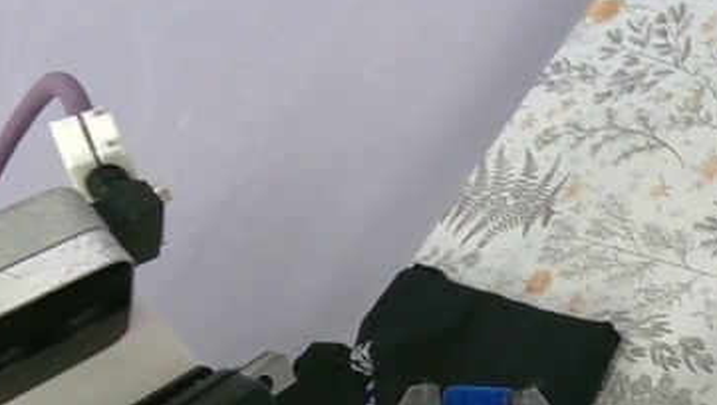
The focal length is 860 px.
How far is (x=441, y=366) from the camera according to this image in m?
0.596

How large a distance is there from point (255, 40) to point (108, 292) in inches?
20.59

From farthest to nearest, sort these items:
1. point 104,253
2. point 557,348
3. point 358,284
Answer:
point 358,284 > point 557,348 > point 104,253

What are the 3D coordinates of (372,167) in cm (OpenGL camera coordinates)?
(1.5, 2.9, -77.8)

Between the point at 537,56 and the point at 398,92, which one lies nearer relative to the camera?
the point at 398,92

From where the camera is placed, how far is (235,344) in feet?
2.491

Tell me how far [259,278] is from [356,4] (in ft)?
0.796

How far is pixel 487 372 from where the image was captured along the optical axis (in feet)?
1.865

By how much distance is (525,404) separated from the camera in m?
0.129

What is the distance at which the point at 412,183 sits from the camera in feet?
2.623

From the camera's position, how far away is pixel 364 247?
792mm

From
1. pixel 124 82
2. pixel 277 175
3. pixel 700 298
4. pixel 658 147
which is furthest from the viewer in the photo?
pixel 277 175

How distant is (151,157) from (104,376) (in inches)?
19.05

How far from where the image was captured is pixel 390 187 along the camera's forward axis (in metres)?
0.790

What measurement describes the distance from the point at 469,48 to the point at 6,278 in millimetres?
650

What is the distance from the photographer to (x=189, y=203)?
71.4 centimetres

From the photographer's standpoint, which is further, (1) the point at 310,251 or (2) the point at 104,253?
(1) the point at 310,251

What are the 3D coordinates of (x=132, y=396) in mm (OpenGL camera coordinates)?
(-57, -50, -225)

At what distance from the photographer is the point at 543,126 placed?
2.374 ft

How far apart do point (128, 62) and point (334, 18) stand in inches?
6.56

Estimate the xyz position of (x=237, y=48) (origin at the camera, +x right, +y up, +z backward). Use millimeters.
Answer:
(-90, 116, -702)

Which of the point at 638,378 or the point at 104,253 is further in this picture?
the point at 638,378

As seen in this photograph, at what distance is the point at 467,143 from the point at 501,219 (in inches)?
5.53
